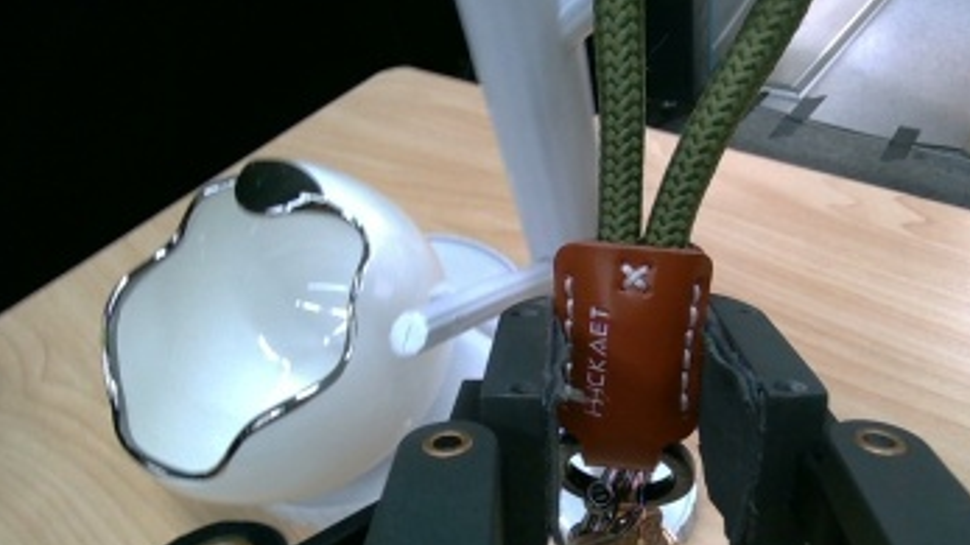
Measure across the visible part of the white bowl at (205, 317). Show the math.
True size ≈ 12.2 cm
Edge pixels: (160, 476), (396, 208)
Size in pixels = sqrt((396 - 160)^2 + (476 - 208)^2) = 357 px
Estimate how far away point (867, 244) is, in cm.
31.2
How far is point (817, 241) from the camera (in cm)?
31.9
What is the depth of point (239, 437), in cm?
18.7
